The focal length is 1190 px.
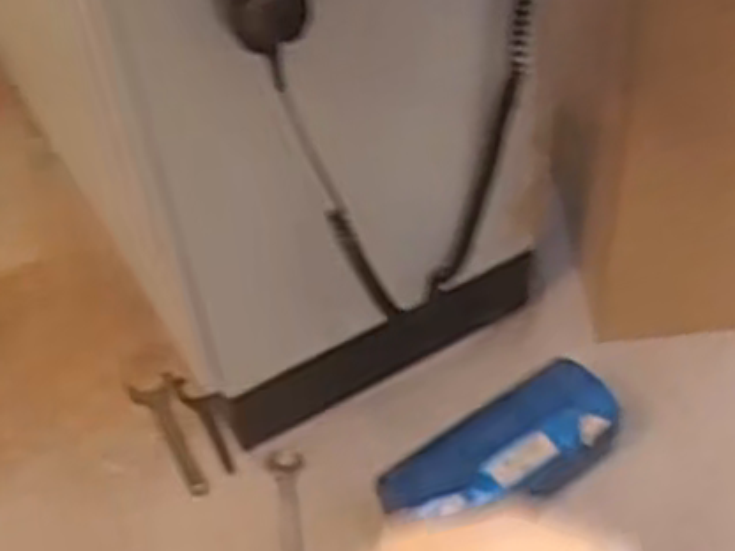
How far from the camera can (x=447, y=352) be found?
74.48 inches

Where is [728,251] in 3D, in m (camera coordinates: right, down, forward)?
(0.527, -0.034, 1.686)

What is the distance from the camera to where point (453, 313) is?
6.219ft

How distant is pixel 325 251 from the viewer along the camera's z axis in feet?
5.10

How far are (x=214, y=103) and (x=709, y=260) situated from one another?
77.6 centimetres

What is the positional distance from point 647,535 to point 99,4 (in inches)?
42.71

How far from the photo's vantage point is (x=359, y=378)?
1.87m

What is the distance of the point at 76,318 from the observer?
6.614ft

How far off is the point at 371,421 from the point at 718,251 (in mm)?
582

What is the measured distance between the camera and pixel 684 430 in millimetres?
1735

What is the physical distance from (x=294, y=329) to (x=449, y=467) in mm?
320

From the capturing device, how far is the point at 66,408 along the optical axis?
6.292ft

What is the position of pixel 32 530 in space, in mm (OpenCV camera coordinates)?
(-480, 369, 1795)

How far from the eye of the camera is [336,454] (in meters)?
1.81

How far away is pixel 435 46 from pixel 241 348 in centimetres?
49.0

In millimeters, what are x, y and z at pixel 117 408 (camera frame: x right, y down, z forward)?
(-385, 207, 1912)

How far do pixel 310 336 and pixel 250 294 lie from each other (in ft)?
0.42

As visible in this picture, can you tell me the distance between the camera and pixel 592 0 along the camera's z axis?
148.3cm
